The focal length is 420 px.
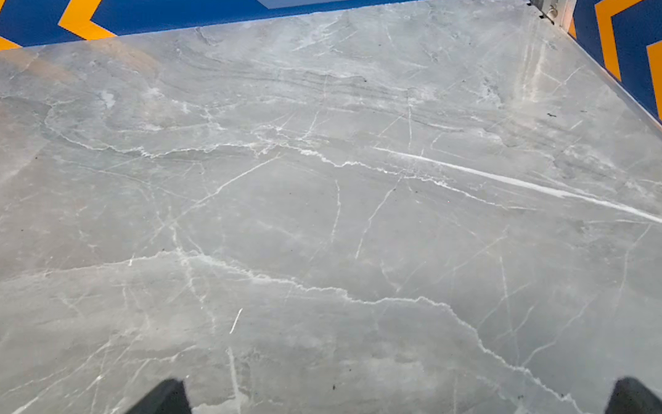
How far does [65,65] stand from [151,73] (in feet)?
0.253

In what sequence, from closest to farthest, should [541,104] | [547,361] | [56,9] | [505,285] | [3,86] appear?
[547,361] → [505,285] → [541,104] → [3,86] → [56,9]

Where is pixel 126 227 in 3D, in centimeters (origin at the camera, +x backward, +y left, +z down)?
(-25.9, 11.0, 0.9)

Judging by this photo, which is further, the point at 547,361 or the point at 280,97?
the point at 280,97

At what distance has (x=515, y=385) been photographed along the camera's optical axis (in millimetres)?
173

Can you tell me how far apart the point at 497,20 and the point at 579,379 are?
31.0 centimetres

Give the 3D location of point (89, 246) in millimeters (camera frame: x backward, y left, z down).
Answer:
(-255, 126, 18)

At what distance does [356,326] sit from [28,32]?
42.6 cm

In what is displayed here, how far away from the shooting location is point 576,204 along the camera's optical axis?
22.3cm

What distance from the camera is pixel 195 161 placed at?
0.941 feet

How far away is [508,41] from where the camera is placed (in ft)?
1.110

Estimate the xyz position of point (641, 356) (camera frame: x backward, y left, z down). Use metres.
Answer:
(-0.170, -0.138, 0.063)

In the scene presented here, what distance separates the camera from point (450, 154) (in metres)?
0.261

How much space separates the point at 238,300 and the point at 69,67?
27.8 cm

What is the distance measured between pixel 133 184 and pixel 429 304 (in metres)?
0.193

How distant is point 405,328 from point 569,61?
26.0 centimetres

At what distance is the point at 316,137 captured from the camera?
0.288m

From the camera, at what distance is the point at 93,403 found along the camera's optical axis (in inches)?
7.91

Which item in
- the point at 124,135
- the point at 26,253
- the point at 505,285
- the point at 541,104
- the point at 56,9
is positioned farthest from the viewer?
the point at 56,9

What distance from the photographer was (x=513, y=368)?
177mm

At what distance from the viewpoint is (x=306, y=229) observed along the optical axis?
0.790ft

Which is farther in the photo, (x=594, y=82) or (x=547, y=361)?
(x=594, y=82)

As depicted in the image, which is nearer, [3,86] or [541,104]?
[541,104]
